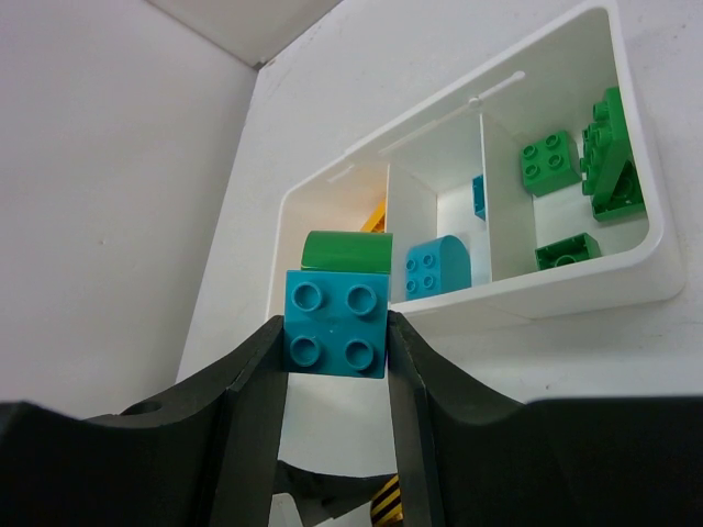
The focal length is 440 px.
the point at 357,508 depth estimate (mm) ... 311
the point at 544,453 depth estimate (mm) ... 32
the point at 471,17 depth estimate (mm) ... 421
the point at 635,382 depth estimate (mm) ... 232
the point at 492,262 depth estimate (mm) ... 245
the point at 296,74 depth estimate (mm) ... 721
